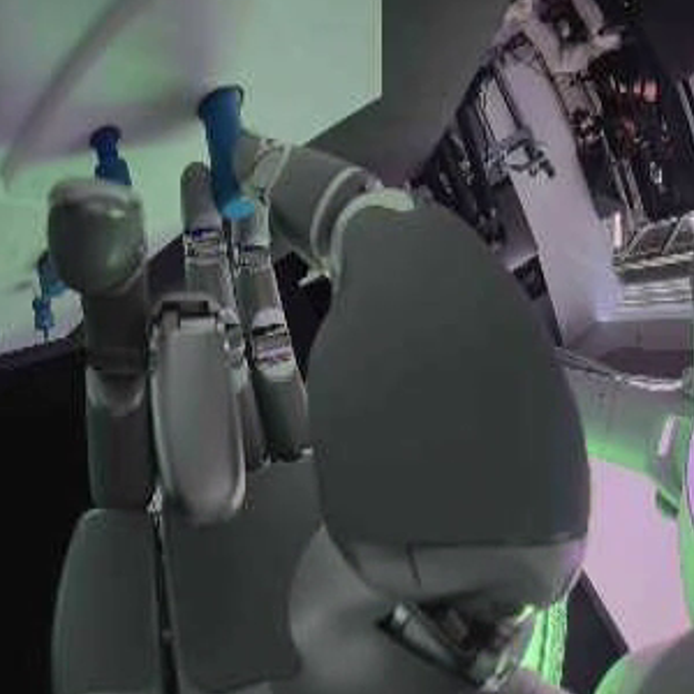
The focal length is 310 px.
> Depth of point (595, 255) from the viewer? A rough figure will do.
2219 millimeters
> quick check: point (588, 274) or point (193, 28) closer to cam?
point (193, 28)
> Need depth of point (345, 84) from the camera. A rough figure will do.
160 millimeters
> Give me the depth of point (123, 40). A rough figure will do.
56 millimeters
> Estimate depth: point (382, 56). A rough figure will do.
151 millimeters
